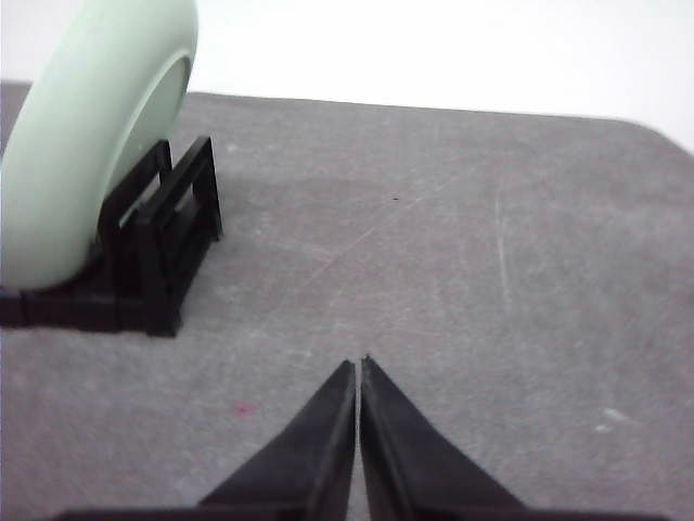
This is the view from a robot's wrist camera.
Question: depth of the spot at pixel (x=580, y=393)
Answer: About 27.3 cm

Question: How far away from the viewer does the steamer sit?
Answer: Not visible

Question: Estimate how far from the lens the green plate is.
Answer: About 20.9 cm

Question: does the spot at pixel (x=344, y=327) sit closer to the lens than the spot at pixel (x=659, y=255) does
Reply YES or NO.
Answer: YES

